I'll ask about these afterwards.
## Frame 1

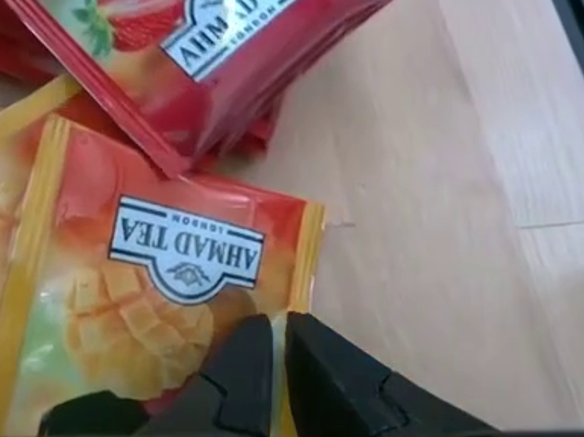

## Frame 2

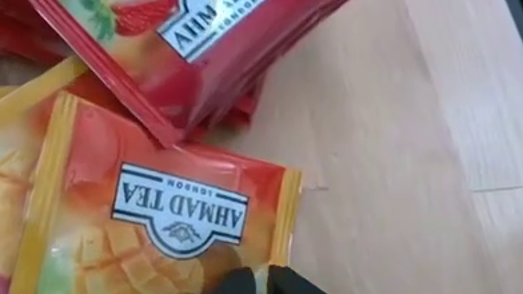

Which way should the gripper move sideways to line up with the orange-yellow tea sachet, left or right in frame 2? left
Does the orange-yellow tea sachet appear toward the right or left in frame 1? left
